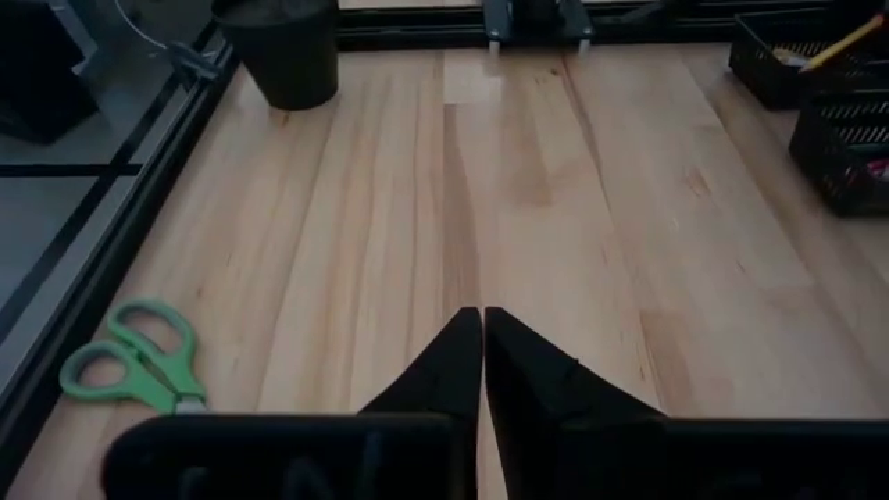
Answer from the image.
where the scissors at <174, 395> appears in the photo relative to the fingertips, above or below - Below.
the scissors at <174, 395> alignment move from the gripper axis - Left by 18.2 cm / down by 12.3 cm.
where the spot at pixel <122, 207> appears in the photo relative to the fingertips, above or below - Above.
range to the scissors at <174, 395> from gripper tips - 25.8 cm.
